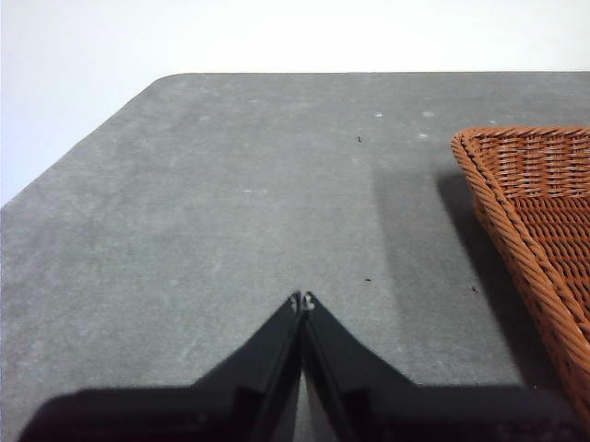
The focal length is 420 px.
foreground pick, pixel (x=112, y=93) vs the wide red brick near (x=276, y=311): no wide red brick visible
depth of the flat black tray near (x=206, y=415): not in this picture
